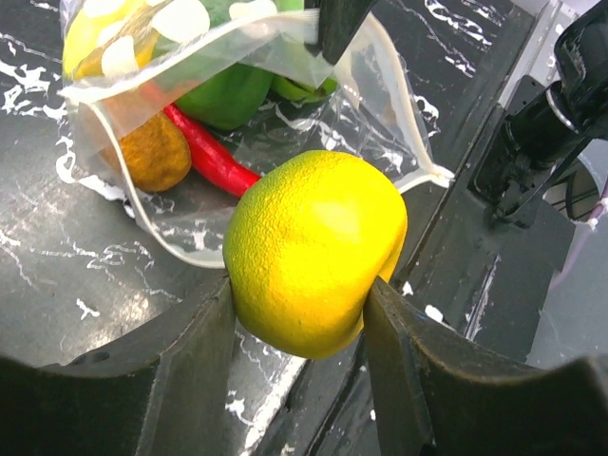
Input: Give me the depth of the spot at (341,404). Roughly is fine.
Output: Around 0.27 m.
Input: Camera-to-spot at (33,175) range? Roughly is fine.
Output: Around 0.27 m.
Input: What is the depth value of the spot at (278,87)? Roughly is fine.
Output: Around 0.32 m.
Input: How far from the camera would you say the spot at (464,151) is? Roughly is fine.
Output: Around 0.40 m.
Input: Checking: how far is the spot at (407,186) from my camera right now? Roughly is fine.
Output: Around 0.24 m.
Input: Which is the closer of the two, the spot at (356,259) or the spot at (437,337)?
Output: The spot at (437,337).
